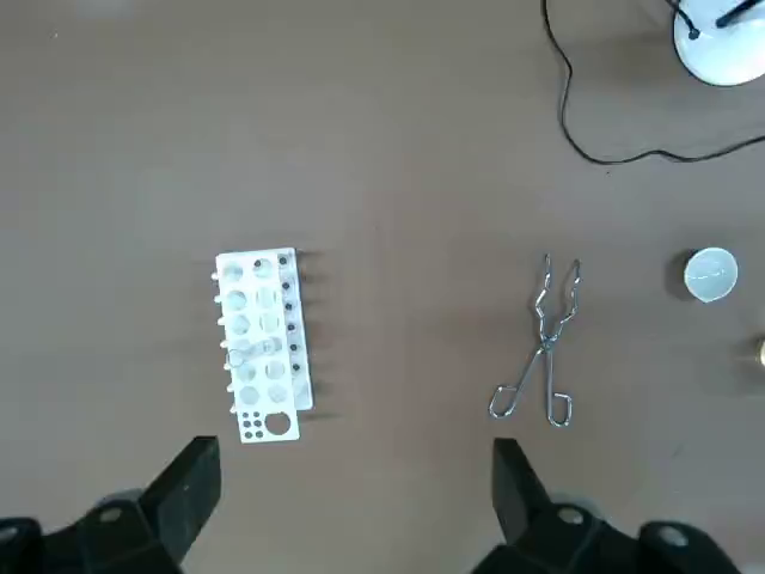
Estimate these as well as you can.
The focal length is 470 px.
1. Any idea how wide the small white dish at (710, 275) is (inches)?
Roughly 2.7in.
2. depth of the small white dish at (710, 275)
Answer in inches.
Roughly 22.8in.
